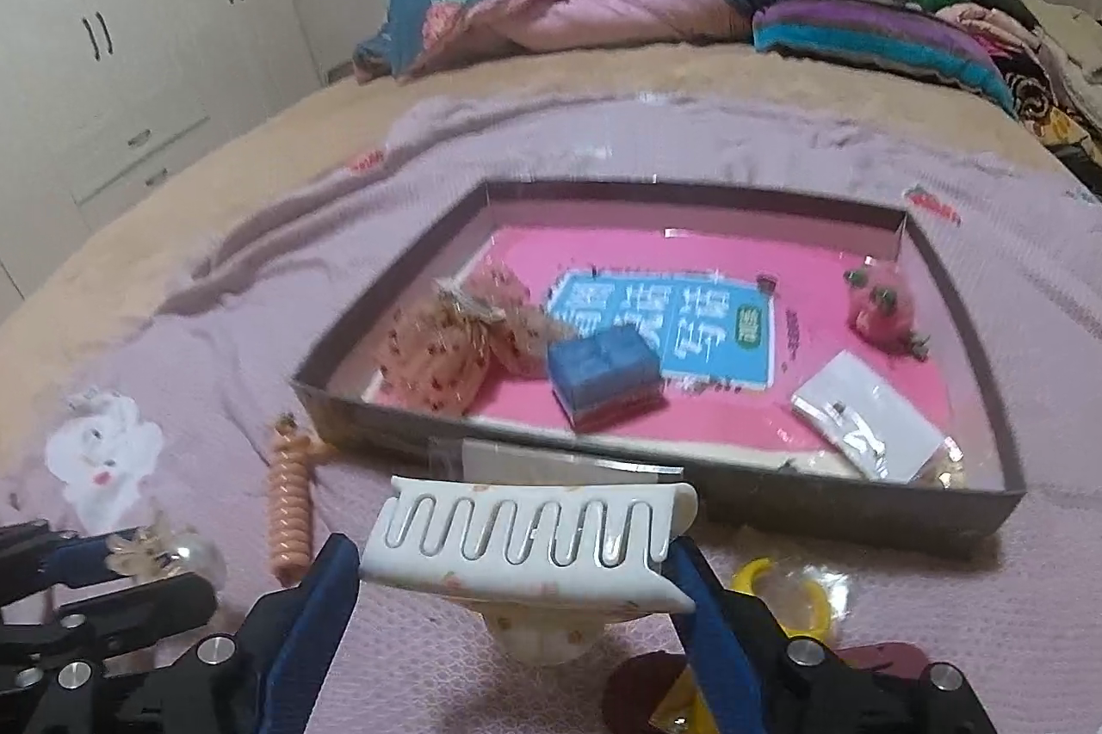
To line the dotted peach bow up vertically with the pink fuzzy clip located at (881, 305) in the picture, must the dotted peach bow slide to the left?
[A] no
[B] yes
A

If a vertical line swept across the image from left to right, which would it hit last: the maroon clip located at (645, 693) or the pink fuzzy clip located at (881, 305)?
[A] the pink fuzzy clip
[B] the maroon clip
A

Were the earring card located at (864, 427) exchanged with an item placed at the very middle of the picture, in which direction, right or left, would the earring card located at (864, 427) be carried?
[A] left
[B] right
A

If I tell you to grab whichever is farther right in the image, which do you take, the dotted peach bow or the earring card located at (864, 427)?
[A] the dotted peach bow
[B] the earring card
B

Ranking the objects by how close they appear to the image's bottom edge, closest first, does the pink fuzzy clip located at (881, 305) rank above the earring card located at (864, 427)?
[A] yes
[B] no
B

